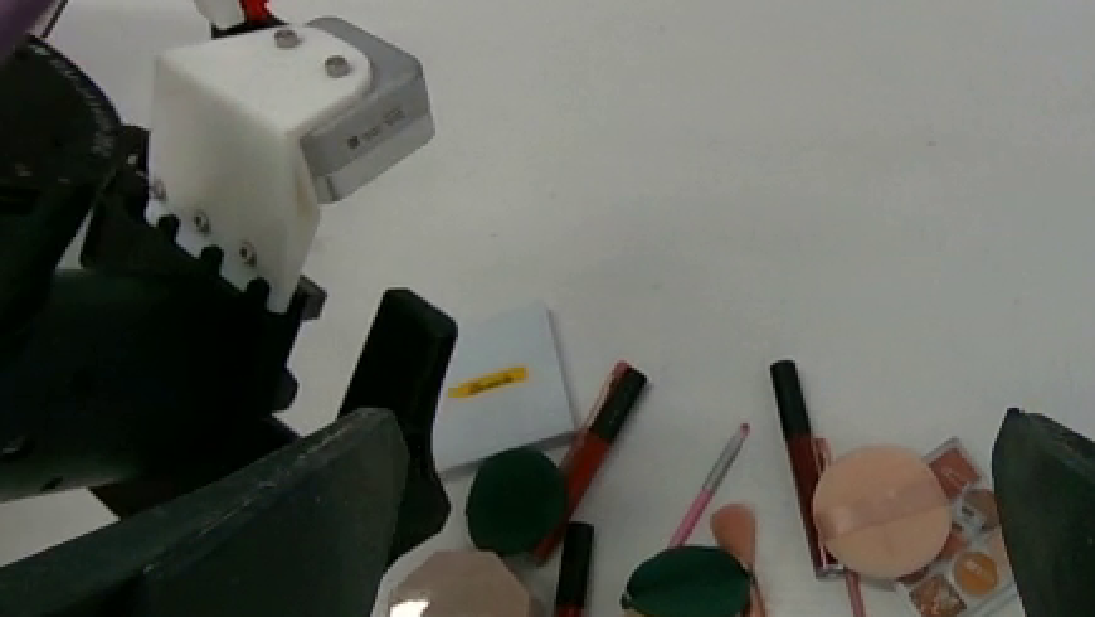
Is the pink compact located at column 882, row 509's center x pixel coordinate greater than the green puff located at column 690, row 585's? yes
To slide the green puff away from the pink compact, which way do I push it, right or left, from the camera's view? left
